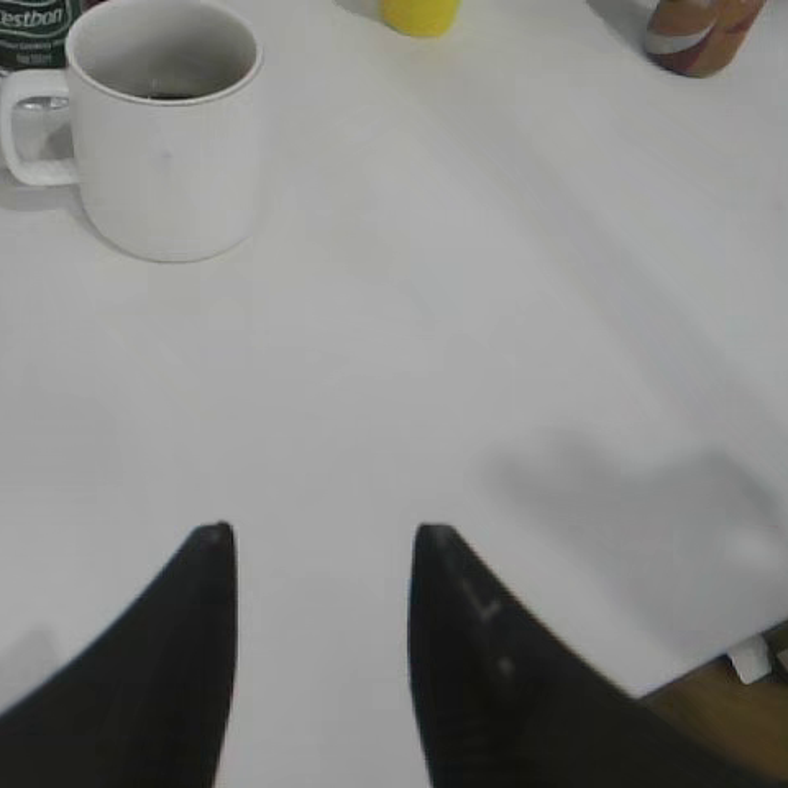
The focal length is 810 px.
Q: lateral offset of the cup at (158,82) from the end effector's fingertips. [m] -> 0.075 metres left
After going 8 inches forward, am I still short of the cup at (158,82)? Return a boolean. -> True
